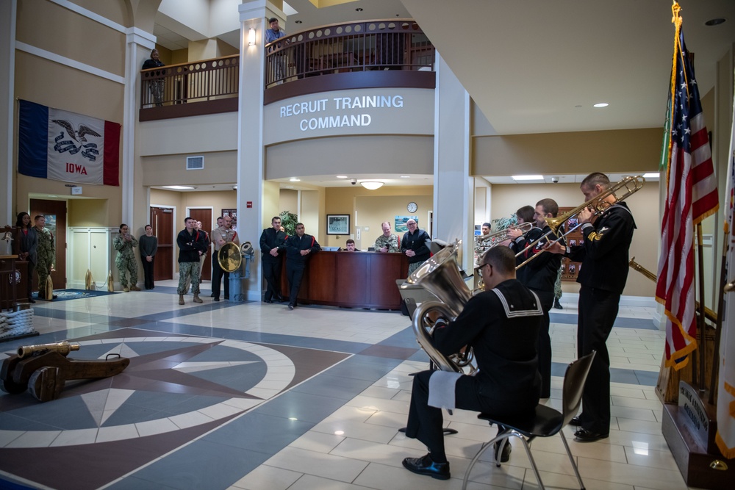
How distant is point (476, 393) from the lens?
8.84 feet

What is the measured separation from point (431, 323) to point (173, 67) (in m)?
11.8

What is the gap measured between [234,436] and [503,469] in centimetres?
184

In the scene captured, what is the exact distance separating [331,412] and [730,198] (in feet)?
10.1

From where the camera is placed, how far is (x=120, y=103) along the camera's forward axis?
12516 millimetres

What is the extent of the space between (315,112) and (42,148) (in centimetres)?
596

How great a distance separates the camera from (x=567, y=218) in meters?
3.88

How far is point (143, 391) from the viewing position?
14.9 ft

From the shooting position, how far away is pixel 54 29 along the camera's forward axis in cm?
1096

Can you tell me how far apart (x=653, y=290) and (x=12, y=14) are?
14.3 m

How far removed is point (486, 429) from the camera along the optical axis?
3.78 meters

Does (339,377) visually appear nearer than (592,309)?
No

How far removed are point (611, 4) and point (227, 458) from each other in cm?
444

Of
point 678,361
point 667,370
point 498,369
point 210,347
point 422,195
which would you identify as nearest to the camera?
point 498,369

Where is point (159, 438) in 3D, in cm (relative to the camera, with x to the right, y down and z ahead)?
(-145, 136, 352)

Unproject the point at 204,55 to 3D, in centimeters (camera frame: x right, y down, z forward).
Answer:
(-500, -582, 1544)

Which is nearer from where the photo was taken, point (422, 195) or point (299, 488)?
point (299, 488)

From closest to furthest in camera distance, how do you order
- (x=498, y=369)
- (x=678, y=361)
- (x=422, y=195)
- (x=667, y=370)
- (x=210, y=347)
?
1. (x=498, y=369)
2. (x=678, y=361)
3. (x=667, y=370)
4. (x=210, y=347)
5. (x=422, y=195)

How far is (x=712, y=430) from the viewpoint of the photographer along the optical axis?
2.83m

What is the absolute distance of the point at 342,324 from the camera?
810 cm

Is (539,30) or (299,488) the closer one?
(299,488)

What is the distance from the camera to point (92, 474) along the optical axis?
3.00 metres

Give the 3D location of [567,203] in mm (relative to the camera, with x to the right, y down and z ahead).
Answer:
(4492, -943, 11312)
